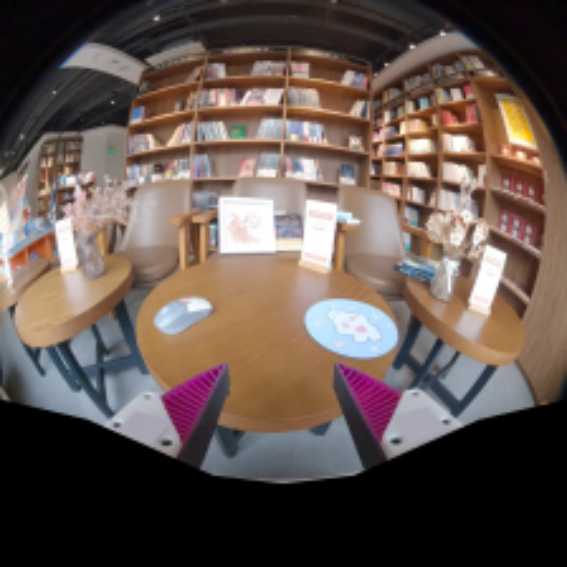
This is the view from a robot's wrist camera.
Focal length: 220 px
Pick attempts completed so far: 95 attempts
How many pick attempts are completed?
95 attempts

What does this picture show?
A gripper faces a round wooden table holding a computer mouse, a blue mat, a framed picture and a sign, with chairs and full bookshelves behind.

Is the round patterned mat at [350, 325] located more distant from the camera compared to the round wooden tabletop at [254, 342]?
yes

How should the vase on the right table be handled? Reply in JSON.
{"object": "vase of dried flowers", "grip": "gently around the vase body", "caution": "keep it upright and avoid crushing the flowers"}

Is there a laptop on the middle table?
No, there isn't.

